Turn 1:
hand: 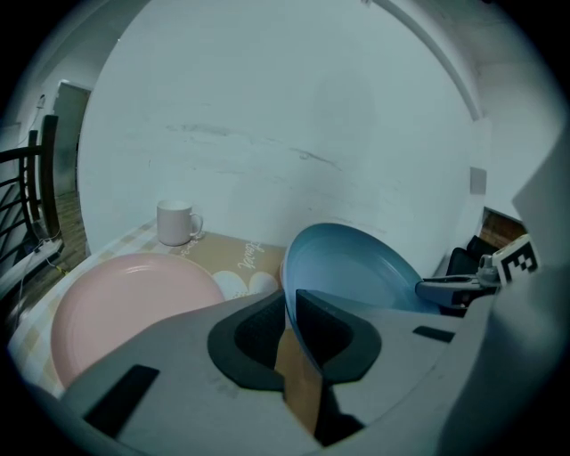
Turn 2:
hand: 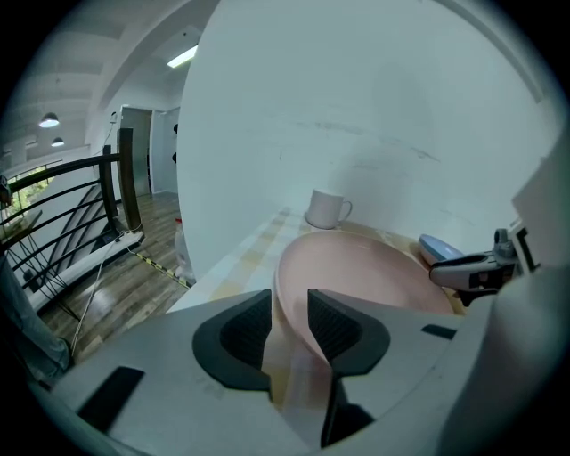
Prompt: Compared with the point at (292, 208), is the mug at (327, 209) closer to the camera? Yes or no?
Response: Yes

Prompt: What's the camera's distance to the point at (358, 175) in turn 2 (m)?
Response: 0.371

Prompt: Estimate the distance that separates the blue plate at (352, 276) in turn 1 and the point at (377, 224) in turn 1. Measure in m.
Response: 0.390

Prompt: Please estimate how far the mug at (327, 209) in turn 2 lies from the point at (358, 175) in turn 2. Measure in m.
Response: 0.176

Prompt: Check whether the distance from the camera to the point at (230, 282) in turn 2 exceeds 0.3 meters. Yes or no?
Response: No

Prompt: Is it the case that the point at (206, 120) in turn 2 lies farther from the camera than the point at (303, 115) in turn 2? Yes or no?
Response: Yes

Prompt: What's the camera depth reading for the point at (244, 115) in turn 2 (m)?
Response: 0.376

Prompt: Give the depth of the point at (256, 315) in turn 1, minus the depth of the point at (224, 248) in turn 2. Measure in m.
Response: -0.538

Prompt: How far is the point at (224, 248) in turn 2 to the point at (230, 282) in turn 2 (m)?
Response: 0.514

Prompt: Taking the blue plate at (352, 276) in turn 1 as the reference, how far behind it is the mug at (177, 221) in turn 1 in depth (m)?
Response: 0.074

